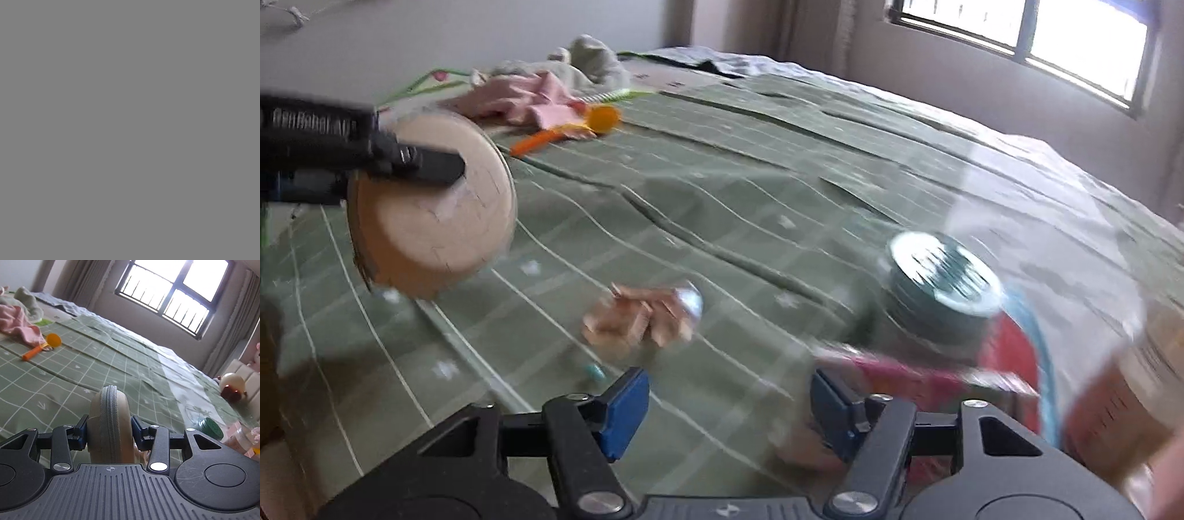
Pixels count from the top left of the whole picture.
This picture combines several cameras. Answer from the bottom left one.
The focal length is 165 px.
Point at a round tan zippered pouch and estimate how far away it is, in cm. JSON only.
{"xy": [109, 421], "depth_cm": 10.9}
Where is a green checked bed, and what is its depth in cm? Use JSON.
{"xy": [43, 384], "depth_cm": 28.1}
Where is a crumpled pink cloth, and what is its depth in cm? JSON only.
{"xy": [8, 320], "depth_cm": 37.8}
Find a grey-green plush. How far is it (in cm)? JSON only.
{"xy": [28, 300], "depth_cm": 56.5}
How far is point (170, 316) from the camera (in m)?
2.070
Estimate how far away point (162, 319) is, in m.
2.043
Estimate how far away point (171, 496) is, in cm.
4.3
